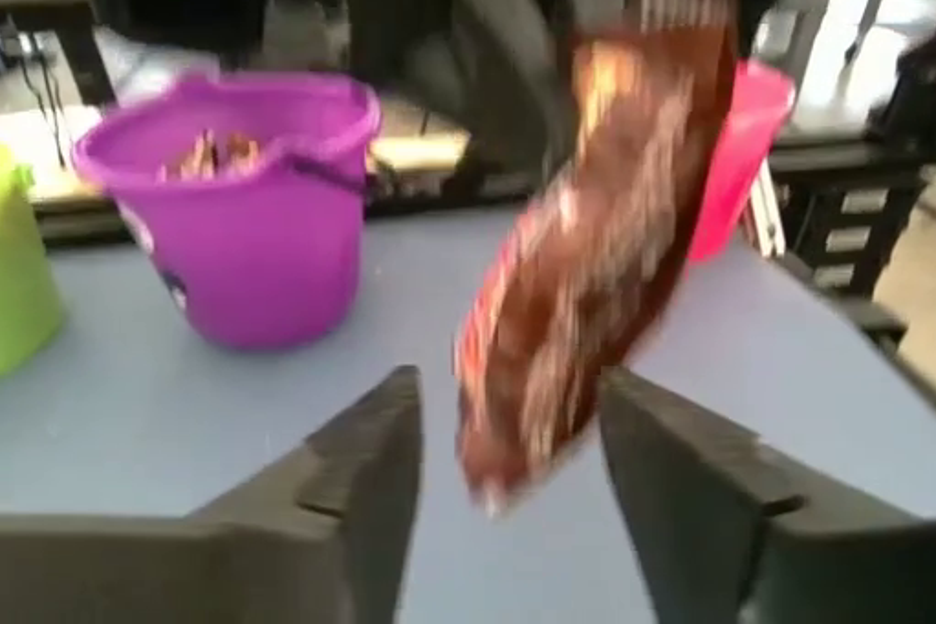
The end effector points straight at the brown candy bar at (x=583, y=279) after shifting 1.2 centimetres right and 2.3 centimetres up.
